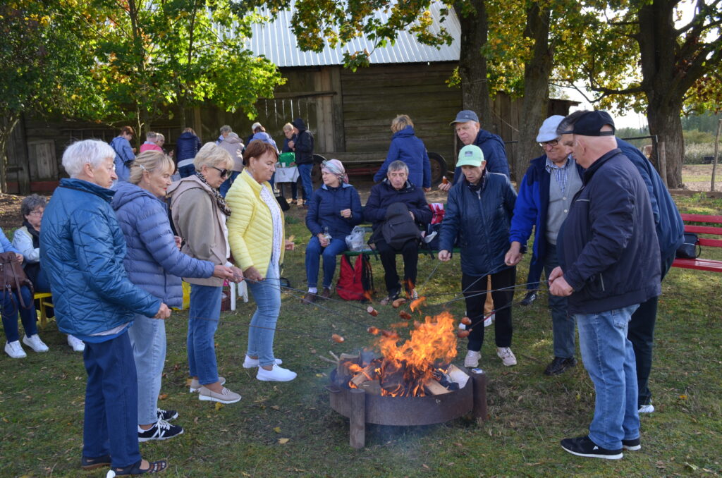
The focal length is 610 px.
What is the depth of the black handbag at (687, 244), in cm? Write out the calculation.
Edge pixels: (688, 232), (688, 259)
True span ≈ 26.7 cm
Span in the image = 259 - 232 = 27 px
Distance from the camera = focal length × true span / span in the image = 610 × 26.7 / 27 = 603.2 cm
